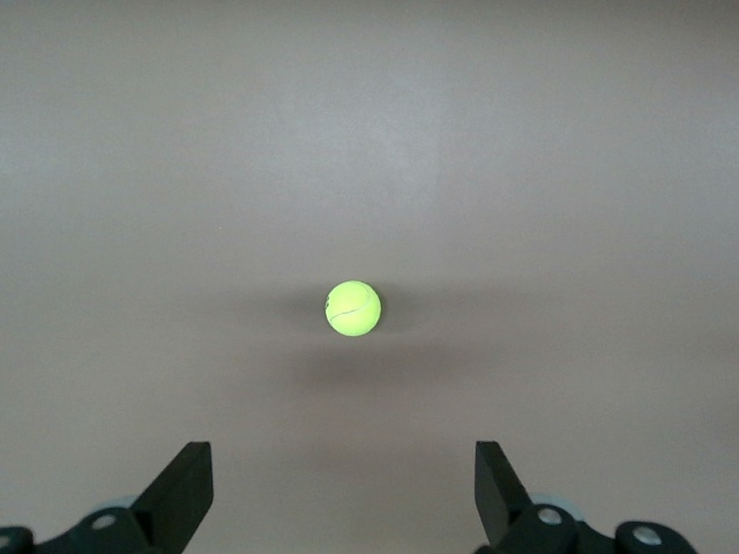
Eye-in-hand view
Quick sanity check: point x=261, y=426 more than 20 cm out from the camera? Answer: yep
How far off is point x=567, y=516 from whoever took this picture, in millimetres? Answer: The depth is 105 mm.
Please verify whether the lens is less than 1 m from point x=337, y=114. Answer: yep
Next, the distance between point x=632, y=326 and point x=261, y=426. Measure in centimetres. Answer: Looks like 49.0 cm.
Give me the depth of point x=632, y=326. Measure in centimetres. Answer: The depth is 55.7 cm.
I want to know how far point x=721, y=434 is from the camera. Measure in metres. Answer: About 0.577 m from the camera.
